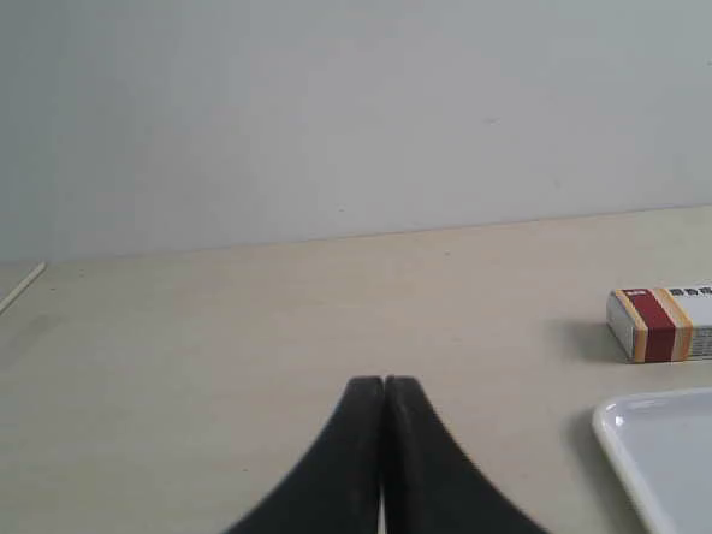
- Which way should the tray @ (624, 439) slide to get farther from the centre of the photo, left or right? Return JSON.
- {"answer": "right"}
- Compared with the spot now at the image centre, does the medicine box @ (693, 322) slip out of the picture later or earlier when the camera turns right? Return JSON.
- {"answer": "later"}
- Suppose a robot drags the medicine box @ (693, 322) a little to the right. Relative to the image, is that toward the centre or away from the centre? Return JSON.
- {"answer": "away from the centre"}
